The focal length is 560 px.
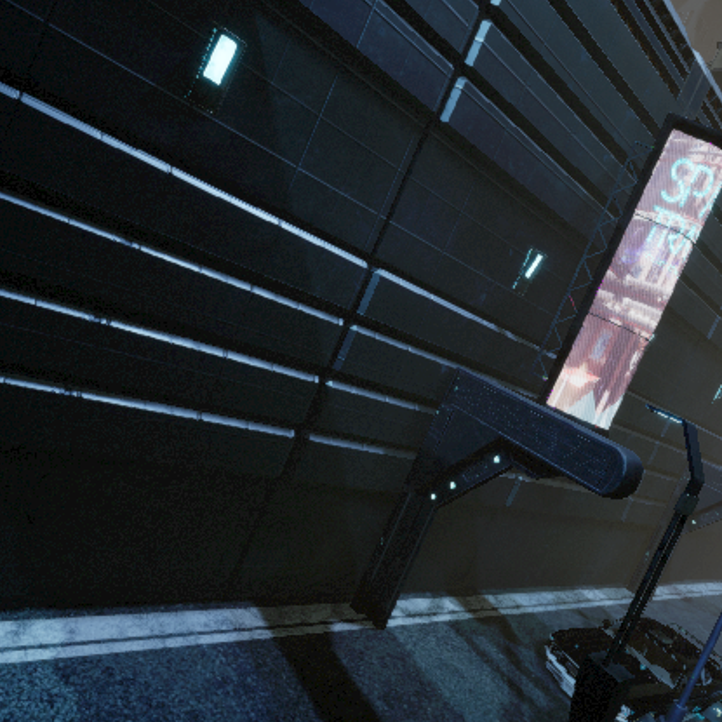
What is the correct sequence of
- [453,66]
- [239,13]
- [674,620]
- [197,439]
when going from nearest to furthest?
[239,13] → [197,439] → [453,66] → [674,620]

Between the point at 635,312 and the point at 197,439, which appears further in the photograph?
the point at 635,312

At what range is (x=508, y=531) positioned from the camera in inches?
526

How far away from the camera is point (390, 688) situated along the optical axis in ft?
29.1

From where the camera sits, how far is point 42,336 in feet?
21.1

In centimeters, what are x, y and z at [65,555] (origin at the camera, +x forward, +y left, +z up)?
(765, 380, -252)

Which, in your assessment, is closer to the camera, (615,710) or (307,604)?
(615,710)

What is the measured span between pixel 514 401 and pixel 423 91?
497cm

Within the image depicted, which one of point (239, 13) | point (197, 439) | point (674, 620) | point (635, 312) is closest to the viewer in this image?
point (239, 13)

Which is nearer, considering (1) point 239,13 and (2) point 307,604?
(1) point 239,13

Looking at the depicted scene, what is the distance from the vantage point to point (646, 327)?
45.4 feet

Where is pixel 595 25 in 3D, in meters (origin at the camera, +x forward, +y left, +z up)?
(9.22, -4.10, 5.85)

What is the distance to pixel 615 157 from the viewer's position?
36.0 feet

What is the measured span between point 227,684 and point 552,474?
5.39 meters

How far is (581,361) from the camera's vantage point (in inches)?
501

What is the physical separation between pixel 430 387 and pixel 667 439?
1040 cm

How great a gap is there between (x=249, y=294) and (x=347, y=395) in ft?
7.90

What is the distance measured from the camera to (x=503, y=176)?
9328mm

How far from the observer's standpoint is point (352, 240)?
328 inches

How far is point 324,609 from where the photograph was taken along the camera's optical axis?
10.2 metres

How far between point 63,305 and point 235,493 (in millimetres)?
3747

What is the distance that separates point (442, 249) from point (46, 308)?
5815 mm

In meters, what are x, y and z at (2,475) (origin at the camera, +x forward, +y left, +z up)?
(6.92, 4.15, -1.33)
